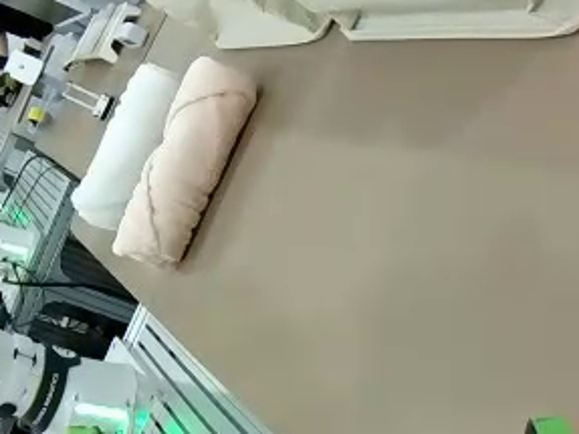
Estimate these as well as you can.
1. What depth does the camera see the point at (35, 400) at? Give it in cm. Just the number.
97.4
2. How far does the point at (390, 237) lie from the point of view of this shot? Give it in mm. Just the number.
481
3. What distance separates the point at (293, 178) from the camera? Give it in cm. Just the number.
61.7
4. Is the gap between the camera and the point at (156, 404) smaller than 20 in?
no
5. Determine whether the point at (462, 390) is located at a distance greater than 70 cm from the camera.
no
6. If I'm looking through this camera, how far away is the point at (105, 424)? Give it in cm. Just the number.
100.0
